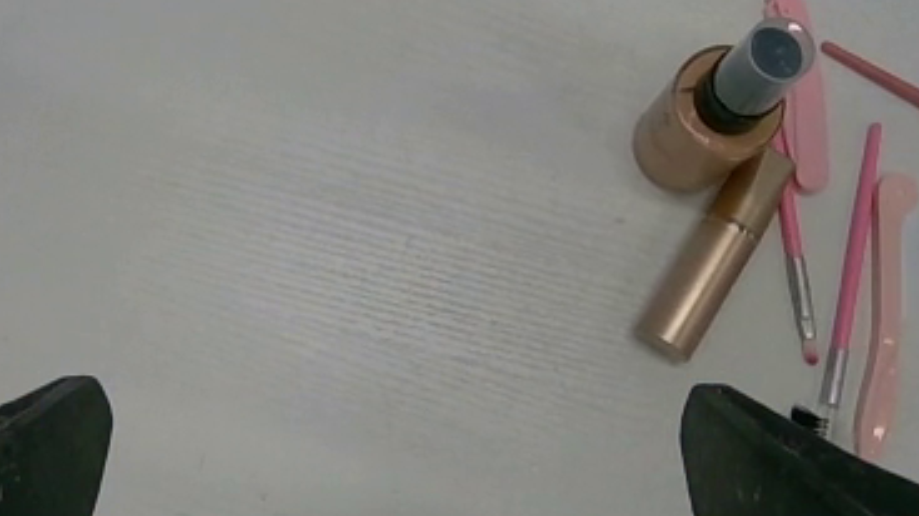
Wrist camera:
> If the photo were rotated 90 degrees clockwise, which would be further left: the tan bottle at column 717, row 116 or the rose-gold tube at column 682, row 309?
The rose-gold tube.
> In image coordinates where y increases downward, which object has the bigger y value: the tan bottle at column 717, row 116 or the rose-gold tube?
The rose-gold tube.
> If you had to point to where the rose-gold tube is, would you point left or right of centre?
Right.
